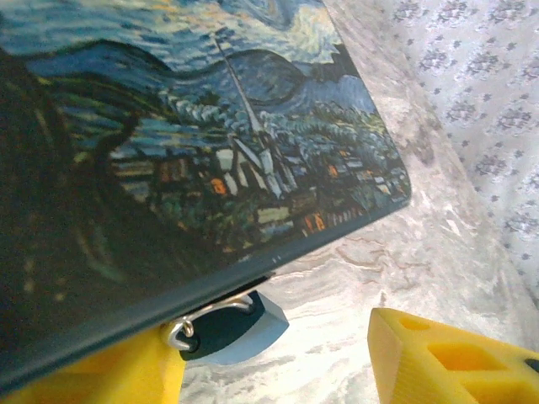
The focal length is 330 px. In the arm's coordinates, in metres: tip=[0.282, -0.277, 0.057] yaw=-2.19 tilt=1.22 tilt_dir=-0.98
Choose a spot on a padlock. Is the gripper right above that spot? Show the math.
Padlock: pixel (226, 326)
Spot straight below the gripper: (198, 349)
Offset right in the picture ≈ -0.019 m (measured in the arm's xy plane; from this camera angle, the point appears right of the landing spot)
Offset up in the picture ≈ -0.005 m (measured in the arm's xy plane; from this camera angle, the point appears above the landing spot)
Picture right, in the arm's axes = (cos(yaw), sin(yaw)) = (cos(-2.19), sin(-2.19)) = (-0.580, -0.814)
Picture up, in the arm's axes = (-sin(yaw), cos(yaw)) = (0.814, -0.580)
Move = offset right * picture right + offset up * picture up = -0.019 * (-0.580, -0.814) + (-0.005) * (0.814, -0.580) = (0.007, 0.018) m
Target = tip + move = (0.282, -0.277) + (0.007, 0.018) = (0.289, -0.259) m
Distance to move = sqrt(0.007^2 + 0.018^2) = 0.019 m
Lined up (within 0.02 m)? 0.019 < 0.02, so yes
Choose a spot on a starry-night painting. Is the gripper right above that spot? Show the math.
Starry-night painting: pixel (194, 143)
Spot straight below the gripper: (198, 349)
Offset right in the picture ≈ -0.047 m
Offset up in the picture ≈ 0.018 m
Picture right, in the arm's axes = (cos(yaw), sin(yaw)) = (cos(-2.19), sin(-2.19)) = (-0.580, -0.814)
Picture up, in the arm's axes = (-sin(yaw), cos(yaw)) = (0.814, -0.580)
Move = offset right * picture right + offset up * picture up = -0.047 * (-0.580, -0.814) + 0.018 * (0.814, -0.580) = (0.042, 0.028) m
Target = tip + move = (0.282, -0.277) + (0.042, 0.028) = (0.324, -0.249) m
Distance to move = sqrt(0.042^2 + 0.028^2) = 0.050 m
Lined up (within 0.02 m)? 0.050 >= 0.02, so no
